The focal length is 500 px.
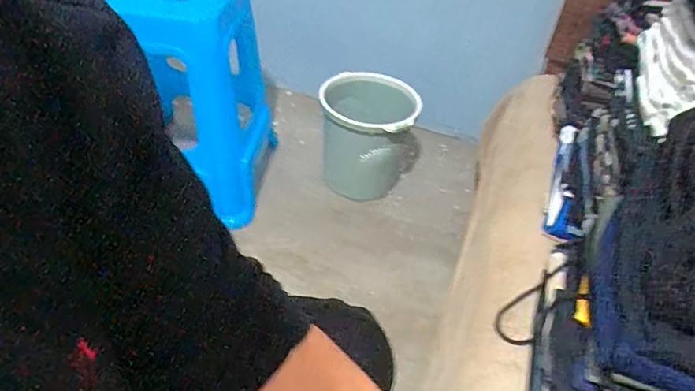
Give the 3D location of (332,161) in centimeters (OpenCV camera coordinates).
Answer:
(-3.9, -9.1, 132.4)

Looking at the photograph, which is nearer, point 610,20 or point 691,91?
point 691,91

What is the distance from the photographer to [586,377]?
0.474 m

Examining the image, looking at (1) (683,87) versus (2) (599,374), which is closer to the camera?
(2) (599,374)

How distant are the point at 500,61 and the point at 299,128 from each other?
726 mm

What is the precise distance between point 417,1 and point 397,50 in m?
0.252

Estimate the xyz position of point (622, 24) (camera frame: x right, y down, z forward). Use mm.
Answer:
(441, -274, 798)

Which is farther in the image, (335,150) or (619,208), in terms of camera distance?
(335,150)

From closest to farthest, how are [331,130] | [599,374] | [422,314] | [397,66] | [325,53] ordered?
[599,374]
[422,314]
[331,130]
[397,66]
[325,53]

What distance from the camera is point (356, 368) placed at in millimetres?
390

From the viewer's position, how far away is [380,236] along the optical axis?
122.3 centimetres

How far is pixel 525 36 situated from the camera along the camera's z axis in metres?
0.907

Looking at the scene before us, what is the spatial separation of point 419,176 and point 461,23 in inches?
20.13

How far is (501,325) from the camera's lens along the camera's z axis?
2.055 ft

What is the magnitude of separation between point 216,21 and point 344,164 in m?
0.460

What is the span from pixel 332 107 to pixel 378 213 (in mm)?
294

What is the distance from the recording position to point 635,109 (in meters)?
0.645

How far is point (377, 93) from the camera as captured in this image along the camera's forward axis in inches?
47.91

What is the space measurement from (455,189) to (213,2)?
766 millimetres

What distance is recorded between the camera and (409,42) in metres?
1.237

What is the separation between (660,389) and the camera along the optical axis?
0.425 metres

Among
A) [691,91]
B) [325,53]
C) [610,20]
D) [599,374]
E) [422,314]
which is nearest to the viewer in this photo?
[599,374]

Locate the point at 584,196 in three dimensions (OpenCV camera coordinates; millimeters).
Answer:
(333, 2, 701)
